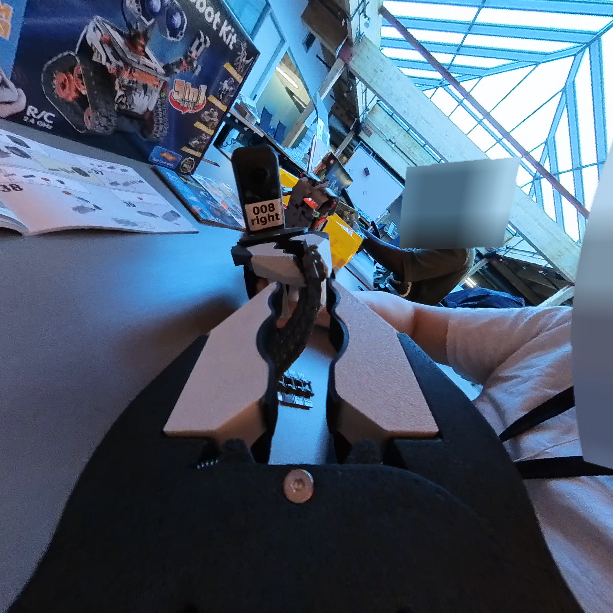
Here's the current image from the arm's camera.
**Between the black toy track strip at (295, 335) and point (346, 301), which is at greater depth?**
the black toy track strip at (295, 335)

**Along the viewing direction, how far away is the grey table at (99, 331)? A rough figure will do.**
around 16 cm

